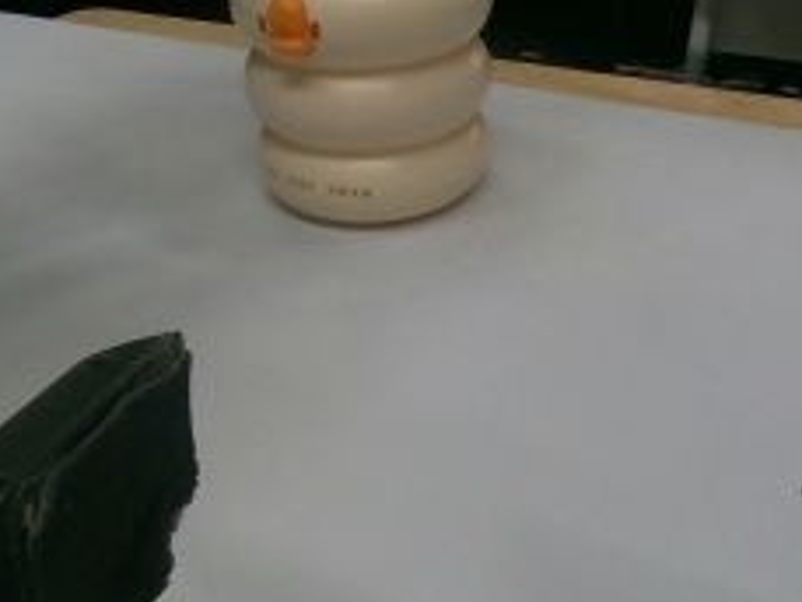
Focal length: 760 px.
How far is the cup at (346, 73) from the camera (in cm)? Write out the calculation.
Actual size ≈ 9.5 cm
Opposite edges: (246, 69), (488, 79)
Size in pixels = √((488 - 246)² + (79 - 69)²) = 242 px
Depth = focal length × actual size / size in pixels = 760 × 9.5 / 242 = 29.8 cm
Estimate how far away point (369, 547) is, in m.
0.194
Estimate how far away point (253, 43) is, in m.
0.285
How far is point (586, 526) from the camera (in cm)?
19.6
